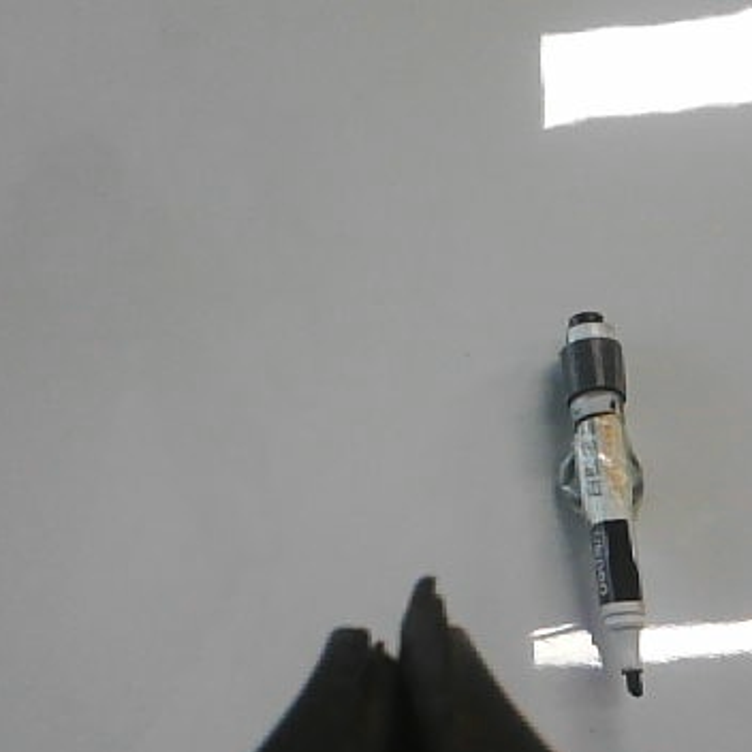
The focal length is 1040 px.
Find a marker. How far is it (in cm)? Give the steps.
Location: (594, 362)
Edge pixels: (586, 312), (633, 693)
Apparent size = √((633 - 586)² + (693 - 312)²) = 384 px
Physical size ≈ 13.8 cm
Distance = focal length × physical size / apparent size = 1040 × 13.8 / 384 = 37.4 cm
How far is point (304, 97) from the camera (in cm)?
44.1
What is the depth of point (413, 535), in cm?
39.3
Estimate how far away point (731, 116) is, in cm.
42.7
